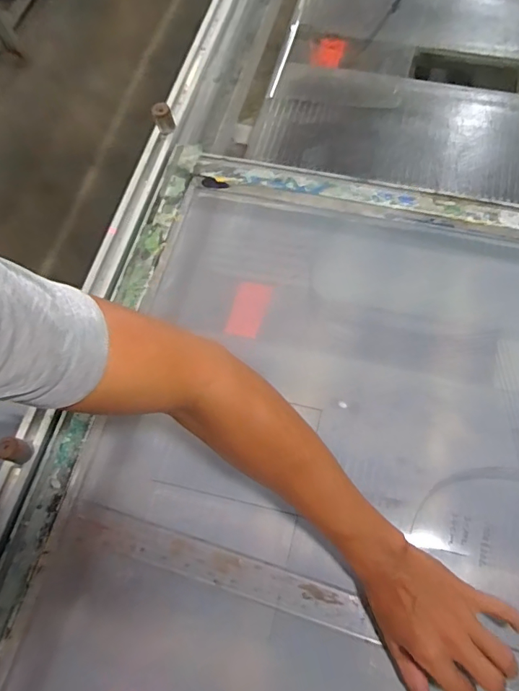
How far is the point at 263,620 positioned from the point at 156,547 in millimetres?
128

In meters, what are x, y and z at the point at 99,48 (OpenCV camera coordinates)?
(-0.556, -1.050, 1.774)

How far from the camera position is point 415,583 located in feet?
1.194

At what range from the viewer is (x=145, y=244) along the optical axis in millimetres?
579

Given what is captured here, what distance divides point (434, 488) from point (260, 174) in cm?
44.1

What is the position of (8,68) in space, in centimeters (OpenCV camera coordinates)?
(-86.8, -96.2, 176.8)

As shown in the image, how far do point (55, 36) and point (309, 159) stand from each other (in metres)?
1.655

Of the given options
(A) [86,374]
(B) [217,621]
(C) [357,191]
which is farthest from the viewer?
(C) [357,191]

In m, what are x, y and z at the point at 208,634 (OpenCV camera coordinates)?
(-0.049, 0.287, 0.424)

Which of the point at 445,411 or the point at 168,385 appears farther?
the point at 445,411

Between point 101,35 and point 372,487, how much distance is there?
196.1 centimetres

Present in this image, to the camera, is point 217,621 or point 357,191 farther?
point 357,191

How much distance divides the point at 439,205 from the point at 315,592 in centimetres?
47.1

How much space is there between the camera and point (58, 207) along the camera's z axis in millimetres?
1405

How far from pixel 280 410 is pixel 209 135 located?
0.485m

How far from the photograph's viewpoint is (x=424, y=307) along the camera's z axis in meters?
0.528

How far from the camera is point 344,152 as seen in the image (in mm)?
633

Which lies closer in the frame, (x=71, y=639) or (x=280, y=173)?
(x=71, y=639)

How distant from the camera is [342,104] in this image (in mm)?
666

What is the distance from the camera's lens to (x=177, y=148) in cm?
63.7

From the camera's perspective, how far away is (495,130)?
2.049 feet

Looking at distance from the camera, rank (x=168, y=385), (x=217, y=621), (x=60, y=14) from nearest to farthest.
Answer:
(x=168, y=385) < (x=217, y=621) < (x=60, y=14)

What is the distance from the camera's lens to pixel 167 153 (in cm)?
63.9
